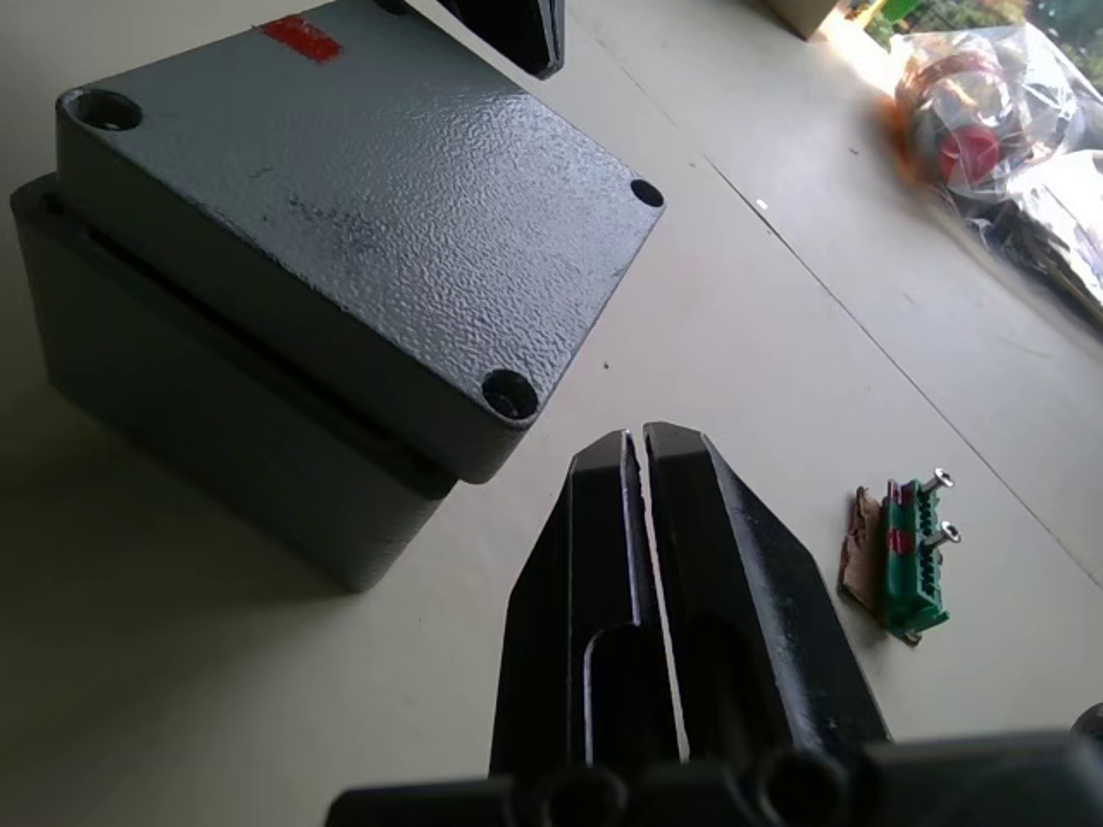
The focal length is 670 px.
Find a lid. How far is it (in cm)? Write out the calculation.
Pixel: (354, 207)
Opposite edges: (167, 58), (576, 348)
Size in pixels = sqrt((576 - 167)^2 + (348 - 58)^2) = 501 px
Physical size ≈ 6.9 cm
Depth = focal length * physical size / size in pixels = 670 * 6.9 / 501 = 9.2 cm
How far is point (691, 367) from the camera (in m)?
0.221
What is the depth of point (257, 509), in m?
0.119
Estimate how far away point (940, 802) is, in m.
0.045
